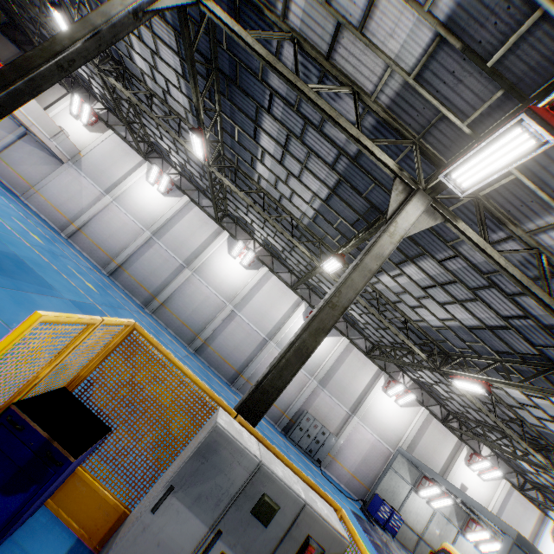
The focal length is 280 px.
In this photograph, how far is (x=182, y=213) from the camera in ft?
68.6

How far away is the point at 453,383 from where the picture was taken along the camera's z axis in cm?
1231

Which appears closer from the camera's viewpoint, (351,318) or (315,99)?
(315,99)

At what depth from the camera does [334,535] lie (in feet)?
10.4

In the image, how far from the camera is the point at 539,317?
8172 millimetres

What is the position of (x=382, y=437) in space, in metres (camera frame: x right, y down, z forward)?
(7.60, 11.60, 20.02)

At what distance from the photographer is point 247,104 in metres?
9.88

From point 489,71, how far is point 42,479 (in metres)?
8.20

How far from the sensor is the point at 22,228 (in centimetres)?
1306

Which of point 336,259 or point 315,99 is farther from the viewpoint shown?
point 336,259

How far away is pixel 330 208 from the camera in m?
11.2

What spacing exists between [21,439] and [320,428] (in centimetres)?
1932

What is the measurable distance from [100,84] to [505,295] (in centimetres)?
2539

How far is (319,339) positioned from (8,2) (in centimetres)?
2504

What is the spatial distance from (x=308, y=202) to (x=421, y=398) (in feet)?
59.3

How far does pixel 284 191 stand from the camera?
12.8 m

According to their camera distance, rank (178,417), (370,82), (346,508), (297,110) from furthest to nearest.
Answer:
(346,508)
(297,110)
(370,82)
(178,417)

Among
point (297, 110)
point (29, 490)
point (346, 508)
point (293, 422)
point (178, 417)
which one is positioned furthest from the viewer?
point (293, 422)

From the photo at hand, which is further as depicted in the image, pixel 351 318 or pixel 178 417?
pixel 351 318

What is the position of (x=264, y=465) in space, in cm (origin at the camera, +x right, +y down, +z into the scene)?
(-15, 218, 321)

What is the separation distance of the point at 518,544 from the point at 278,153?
17.7m

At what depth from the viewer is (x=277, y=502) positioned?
3.14 meters

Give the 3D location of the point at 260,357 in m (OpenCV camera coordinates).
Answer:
(-1.13, 5.66, 19.59)
